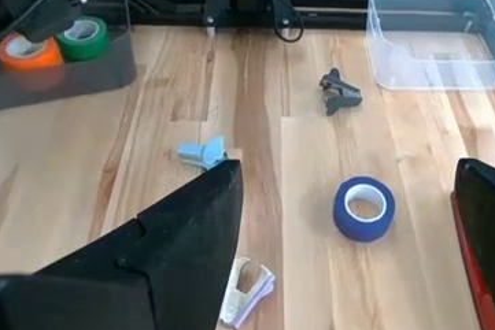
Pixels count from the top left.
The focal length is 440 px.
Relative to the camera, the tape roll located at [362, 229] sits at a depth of 434 mm.
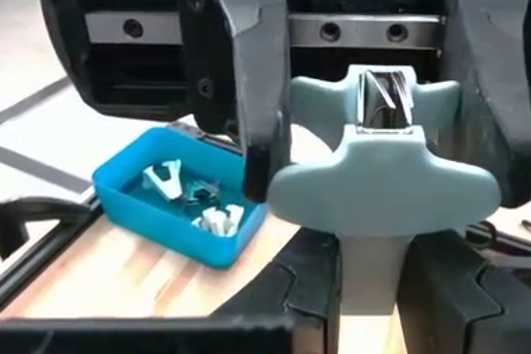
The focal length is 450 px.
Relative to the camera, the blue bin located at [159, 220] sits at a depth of 492 mm.
